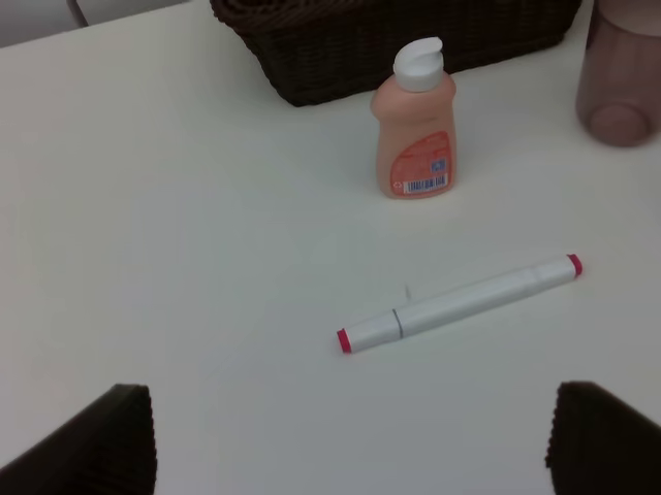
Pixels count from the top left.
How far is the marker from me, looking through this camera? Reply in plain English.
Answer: The camera sees the marker at a depth of 15.1 inches.
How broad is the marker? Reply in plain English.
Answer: A grasp on the marker requires a jaw opening of about 0.7 inches.
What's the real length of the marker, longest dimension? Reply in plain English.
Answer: Tip to tip, the marker measures about 6.1 inches.
